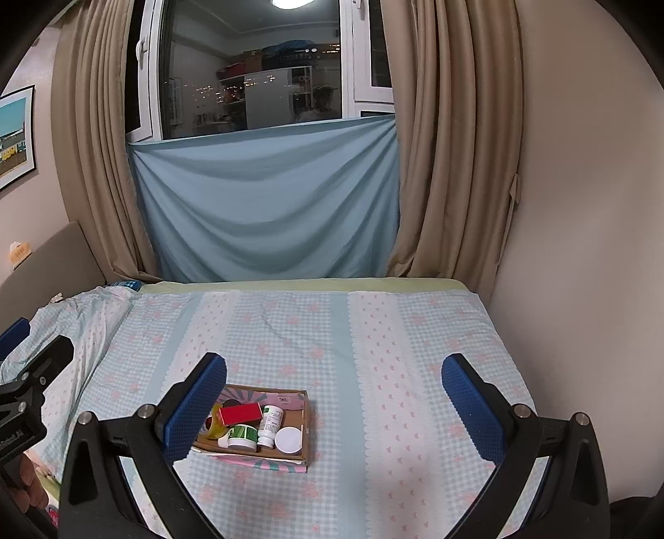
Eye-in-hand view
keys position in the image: No keys in this image.
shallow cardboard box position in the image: column 304, row 419
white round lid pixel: column 289, row 440
